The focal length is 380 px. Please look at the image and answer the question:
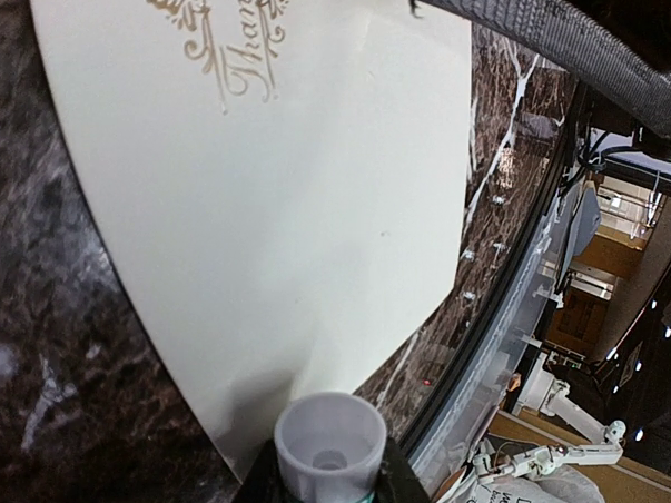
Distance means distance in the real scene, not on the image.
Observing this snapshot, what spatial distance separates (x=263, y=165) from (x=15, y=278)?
0.138 feet

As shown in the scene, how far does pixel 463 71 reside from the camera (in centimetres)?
10.7

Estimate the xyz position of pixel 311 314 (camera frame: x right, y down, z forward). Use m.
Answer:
(-0.006, 0.014, 0.086)

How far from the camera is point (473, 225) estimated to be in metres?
0.159

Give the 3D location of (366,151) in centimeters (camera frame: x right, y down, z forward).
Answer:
(0.7, -2.2, 8.2)

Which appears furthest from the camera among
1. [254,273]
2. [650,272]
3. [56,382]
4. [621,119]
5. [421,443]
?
[650,272]

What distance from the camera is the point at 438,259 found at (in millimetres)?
135

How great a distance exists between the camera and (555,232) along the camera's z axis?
0.435 meters

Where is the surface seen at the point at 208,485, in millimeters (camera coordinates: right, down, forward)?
(-31, 58, 78)

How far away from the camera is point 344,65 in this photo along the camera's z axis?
68mm

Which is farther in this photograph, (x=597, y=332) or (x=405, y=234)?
(x=597, y=332)

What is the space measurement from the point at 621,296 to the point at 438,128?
573.6cm

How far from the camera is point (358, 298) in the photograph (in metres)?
0.100

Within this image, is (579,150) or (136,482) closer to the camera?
(136,482)

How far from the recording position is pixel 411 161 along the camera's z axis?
98 millimetres

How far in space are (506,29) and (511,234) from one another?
8.15 inches

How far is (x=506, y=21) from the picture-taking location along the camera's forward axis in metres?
0.041

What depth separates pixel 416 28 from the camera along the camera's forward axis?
0.267 feet

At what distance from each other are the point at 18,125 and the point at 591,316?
565.7 cm

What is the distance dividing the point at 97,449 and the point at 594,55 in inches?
4.05

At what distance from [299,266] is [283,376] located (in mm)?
28

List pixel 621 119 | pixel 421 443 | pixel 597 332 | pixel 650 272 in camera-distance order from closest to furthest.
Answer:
1. pixel 421 443
2. pixel 621 119
3. pixel 650 272
4. pixel 597 332

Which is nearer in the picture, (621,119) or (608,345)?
(621,119)
